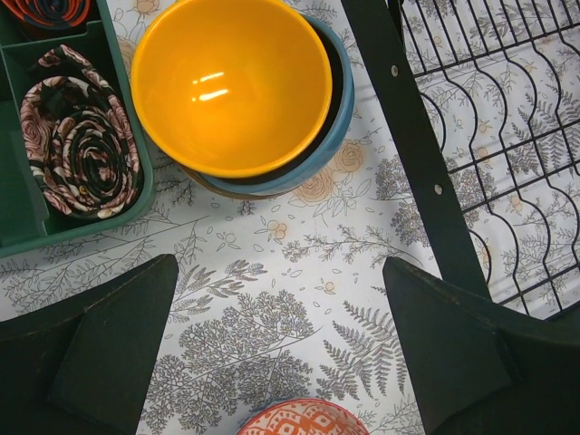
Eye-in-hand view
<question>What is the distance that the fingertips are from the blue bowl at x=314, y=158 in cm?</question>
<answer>7.1cm</answer>
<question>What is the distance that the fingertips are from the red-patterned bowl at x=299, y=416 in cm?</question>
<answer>19.2cm</answer>
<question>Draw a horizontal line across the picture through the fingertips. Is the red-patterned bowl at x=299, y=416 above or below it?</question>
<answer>below</answer>
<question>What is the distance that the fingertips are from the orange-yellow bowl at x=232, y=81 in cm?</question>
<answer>13.3cm</answer>
